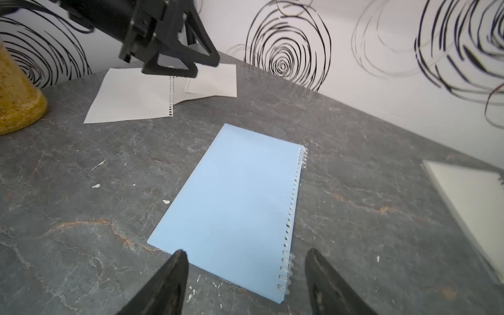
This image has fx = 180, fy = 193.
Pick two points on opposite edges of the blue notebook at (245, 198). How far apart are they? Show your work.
Real span ~ 26.4 cm
Edges: (214, 273), (272, 137)
Span in the image = sqrt((272 - 214)**2 + (273 - 137)**2) = 148 px
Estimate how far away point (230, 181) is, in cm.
31.1
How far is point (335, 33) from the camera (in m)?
0.495
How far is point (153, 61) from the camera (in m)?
0.248
